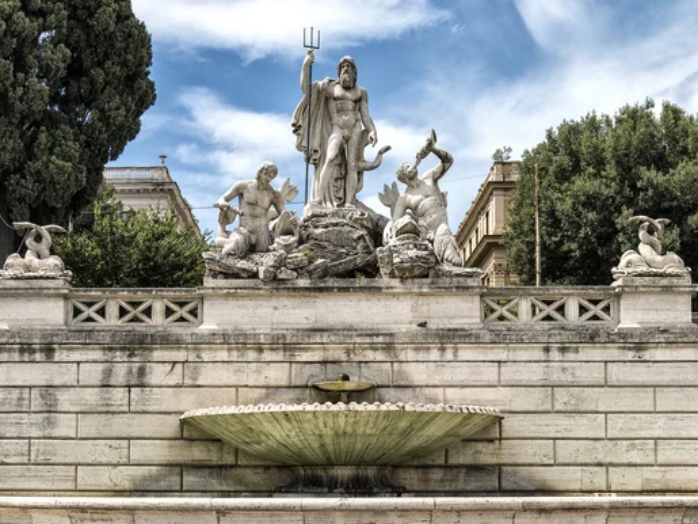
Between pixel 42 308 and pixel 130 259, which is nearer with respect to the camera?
pixel 42 308

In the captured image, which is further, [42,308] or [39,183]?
[39,183]

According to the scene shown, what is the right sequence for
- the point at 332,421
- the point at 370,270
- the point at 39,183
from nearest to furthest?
the point at 332,421, the point at 370,270, the point at 39,183

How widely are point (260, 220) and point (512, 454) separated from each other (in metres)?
6.48

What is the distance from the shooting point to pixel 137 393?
2028cm

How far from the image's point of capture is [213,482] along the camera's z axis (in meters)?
20.1

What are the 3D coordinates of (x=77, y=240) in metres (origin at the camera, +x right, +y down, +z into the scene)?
(-8.28, -0.64, 34.12)

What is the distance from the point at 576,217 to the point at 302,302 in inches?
740

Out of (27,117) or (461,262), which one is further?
(27,117)

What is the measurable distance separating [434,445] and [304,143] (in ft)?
22.9

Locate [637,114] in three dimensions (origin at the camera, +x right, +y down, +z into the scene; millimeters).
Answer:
(10141, -5166, 39176)

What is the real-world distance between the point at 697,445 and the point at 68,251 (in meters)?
20.4

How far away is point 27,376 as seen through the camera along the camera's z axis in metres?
20.4

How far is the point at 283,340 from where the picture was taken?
20.2 m

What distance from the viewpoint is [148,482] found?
2019 cm

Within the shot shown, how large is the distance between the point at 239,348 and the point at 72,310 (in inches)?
129

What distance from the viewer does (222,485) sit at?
20.1 m

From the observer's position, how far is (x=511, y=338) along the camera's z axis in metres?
20.2

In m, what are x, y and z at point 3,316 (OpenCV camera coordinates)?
(-6.35, 1.01, 20.52)

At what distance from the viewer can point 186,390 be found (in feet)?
66.3

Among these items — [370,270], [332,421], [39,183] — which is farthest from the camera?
[39,183]

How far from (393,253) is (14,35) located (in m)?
16.5

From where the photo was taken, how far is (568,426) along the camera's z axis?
20.2 meters
